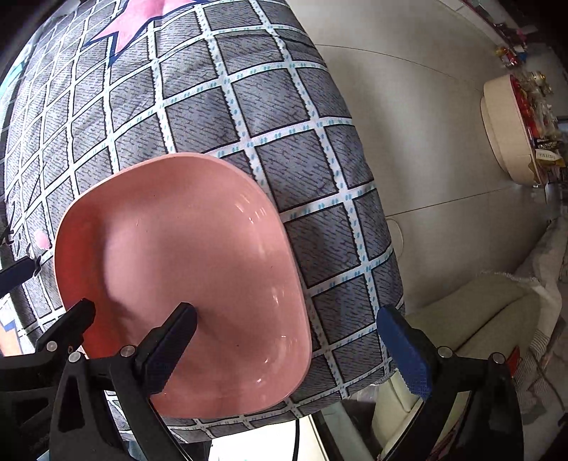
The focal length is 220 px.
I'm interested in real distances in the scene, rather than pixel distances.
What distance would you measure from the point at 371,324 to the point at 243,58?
177mm

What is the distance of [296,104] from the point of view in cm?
9.6

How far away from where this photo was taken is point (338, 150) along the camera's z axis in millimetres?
105

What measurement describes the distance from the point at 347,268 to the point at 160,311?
0.117 metres

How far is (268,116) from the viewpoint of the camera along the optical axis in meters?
0.096

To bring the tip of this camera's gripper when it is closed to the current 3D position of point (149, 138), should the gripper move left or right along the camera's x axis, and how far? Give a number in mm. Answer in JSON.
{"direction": "left", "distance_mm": 72}

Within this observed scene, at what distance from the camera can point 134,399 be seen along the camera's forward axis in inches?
1.43

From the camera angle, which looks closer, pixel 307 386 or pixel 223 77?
pixel 223 77

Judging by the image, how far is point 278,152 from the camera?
10.0cm

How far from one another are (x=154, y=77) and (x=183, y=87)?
0.023 meters

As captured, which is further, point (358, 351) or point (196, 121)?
point (358, 351)

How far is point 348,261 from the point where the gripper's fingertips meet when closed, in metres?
0.044

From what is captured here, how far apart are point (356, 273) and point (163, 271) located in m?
0.113

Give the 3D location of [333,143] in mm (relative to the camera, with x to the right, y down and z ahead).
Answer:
(25, -51, 104)

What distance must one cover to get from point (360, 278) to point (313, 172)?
0.064 metres

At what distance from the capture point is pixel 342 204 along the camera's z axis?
110mm

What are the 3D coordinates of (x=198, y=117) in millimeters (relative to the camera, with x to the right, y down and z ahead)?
(-44, -62, 91)

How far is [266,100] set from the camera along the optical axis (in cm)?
9.4

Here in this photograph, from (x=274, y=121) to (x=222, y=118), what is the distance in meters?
0.026

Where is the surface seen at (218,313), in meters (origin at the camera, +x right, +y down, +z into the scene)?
(-0.039, 0.042, 0.118)

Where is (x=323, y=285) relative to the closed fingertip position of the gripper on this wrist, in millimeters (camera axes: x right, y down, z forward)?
(19, -12, -13)

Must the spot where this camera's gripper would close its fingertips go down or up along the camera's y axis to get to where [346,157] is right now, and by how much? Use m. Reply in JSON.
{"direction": "up", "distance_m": 0.081}

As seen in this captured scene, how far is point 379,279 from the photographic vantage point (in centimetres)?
12.2

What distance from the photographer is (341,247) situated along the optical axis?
0.114 meters

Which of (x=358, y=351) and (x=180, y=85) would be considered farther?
(x=358, y=351)
